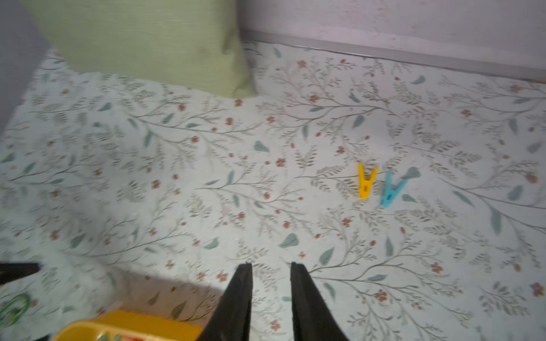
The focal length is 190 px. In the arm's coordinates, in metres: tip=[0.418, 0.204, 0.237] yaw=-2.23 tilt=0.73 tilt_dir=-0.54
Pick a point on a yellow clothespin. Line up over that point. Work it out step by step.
Yellow clothespin: pixel (364, 188)
Going straight down, the gripper lands at: (285, 238)
Offset right in the image ≈ 0.131 m
Offset up in the image ≈ 0.075 m
Image right, in the arm's axes = (cos(yaw), sin(yaw)) = (cos(-2.23), sin(-2.23)) = (-0.612, -0.790)
Image up, in the arm's axes = (-sin(yaw), cos(yaw)) = (0.790, -0.612)
Move = offset right * image right + offset up * image up = 0.131 * (-0.612, -0.790) + 0.075 * (0.790, -0.612) = (-0.021, -0.149) m
Target = tip + move = (0.418, 0.204) + (-0.021, -0.149) = (0.397, 0.055) m
Length of the move = sqrt((-0.021)^2 + (-0.149)^2) = 0.150 m
Already lined up (within 0.02 m)? 0.150 >= 0.02, so no
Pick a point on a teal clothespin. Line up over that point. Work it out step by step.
Teal clothespin: pixel (389, 193)
Going straight down, the gripper lands at: (285, 238)
Offset right in the image ≈ 0.166 m
Offset up in the image ≈ 0.067 m
Image right, in the arm's axes = (cos(yaw), sin(yaw)) = (cos(-2.23), sin(-2.23)) = (-0.612, -0.790)
Image up, in the arm's axes = (-sin(yaw), cos(yaw)) = (0.790, -0.612)
Move = offset right * image right + offset up * image up = 0.166 * (-0.612, -0.790) + 0.067 * (0.790, -0.612) = (-0.049, -0.172) m
Target = tip + move = (0.418, 0.204) + (-0.049, -0.172) = (0.369, 0.032) m
Length of the move = sqrt((-0.049)^2 + (-0.172)^2) = 0.179 m
Already lined up (within 0.02 m)? 0.179 >= 0.02, so no
